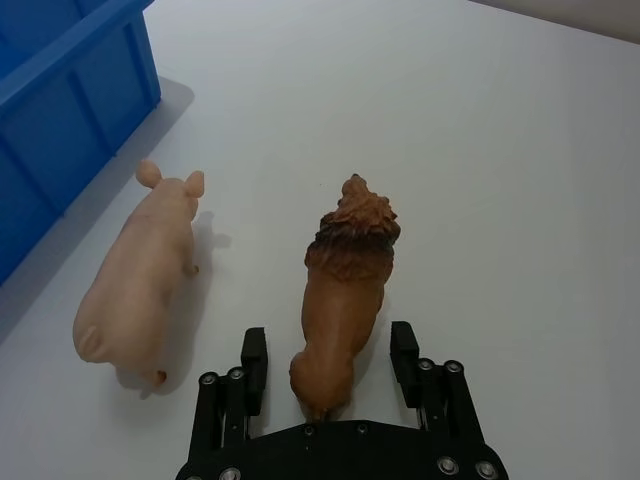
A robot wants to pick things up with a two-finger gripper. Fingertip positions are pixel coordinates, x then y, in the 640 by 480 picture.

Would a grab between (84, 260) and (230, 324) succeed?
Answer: Yes

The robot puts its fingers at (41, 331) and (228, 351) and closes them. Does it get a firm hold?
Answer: Yes

